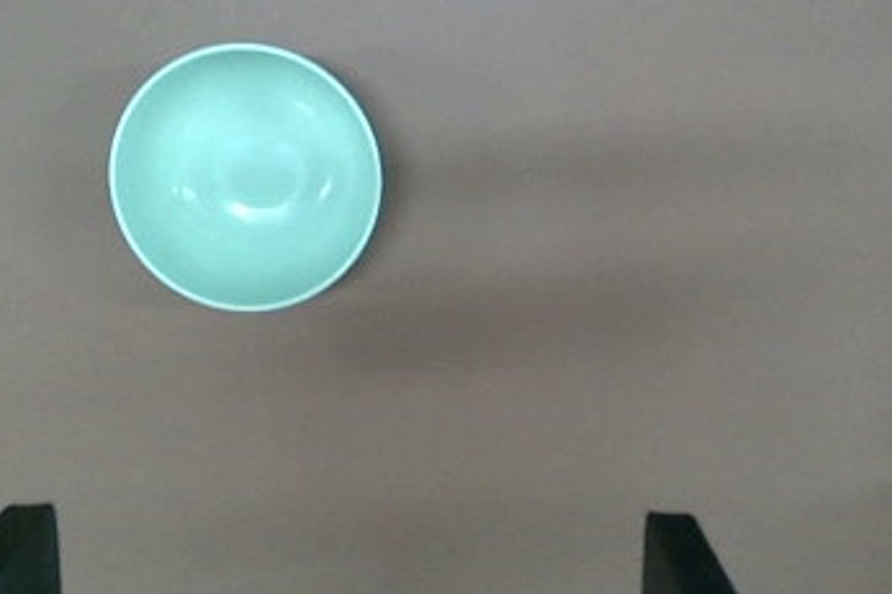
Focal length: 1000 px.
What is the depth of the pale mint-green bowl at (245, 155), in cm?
50.7
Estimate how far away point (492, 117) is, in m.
0.541
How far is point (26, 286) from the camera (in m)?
0.556
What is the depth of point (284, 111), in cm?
53.5
